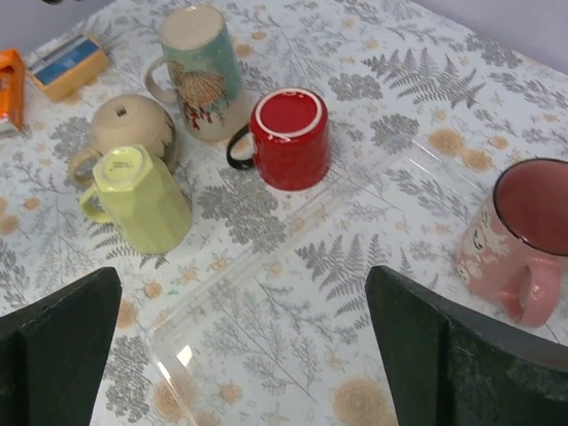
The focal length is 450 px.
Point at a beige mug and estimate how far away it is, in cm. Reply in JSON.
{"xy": [133, 122], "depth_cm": 49.4}
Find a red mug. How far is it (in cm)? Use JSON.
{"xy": [288, 127], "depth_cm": 45.9}
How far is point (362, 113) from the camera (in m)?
0.56
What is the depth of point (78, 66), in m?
0.65
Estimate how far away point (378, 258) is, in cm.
46.3
